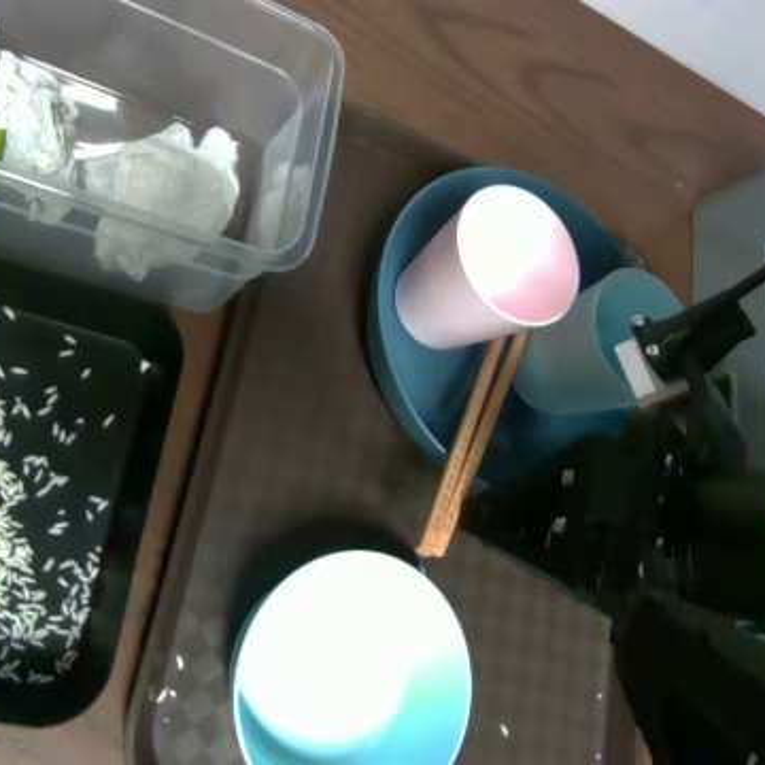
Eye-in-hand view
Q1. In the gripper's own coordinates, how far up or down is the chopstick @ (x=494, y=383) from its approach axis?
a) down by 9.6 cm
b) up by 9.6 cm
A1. a

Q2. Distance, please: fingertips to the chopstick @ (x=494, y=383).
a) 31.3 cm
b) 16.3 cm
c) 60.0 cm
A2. a

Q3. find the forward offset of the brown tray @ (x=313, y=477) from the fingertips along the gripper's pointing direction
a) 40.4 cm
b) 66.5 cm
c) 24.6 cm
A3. c

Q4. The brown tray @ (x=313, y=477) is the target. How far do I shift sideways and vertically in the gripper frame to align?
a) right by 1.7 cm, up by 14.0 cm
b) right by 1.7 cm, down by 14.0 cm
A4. b

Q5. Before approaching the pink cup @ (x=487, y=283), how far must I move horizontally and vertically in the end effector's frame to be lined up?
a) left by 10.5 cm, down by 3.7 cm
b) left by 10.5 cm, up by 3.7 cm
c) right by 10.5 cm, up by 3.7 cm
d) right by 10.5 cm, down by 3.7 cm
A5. d

